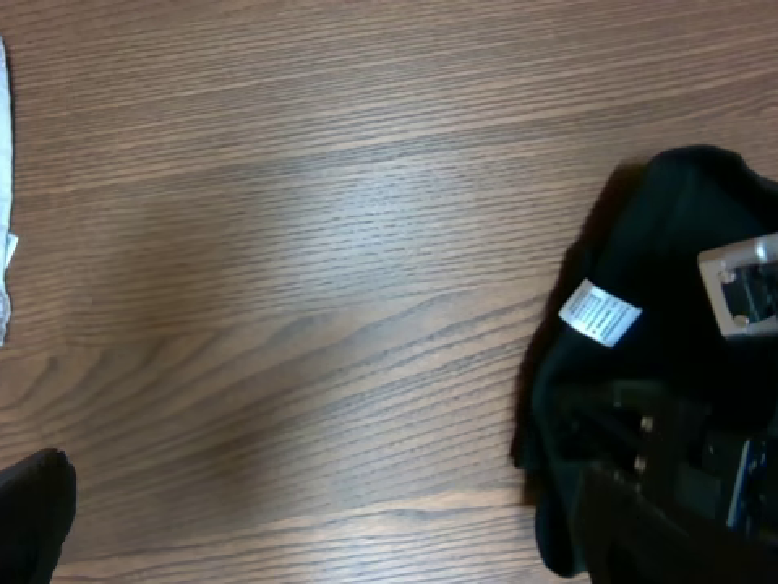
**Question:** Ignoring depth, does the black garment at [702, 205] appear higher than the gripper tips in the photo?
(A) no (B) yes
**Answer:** B

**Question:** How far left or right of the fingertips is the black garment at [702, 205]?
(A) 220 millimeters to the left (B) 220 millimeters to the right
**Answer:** B

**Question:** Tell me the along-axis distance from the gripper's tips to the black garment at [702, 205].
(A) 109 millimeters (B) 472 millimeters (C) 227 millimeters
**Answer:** C

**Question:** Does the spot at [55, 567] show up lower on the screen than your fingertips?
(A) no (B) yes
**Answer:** B

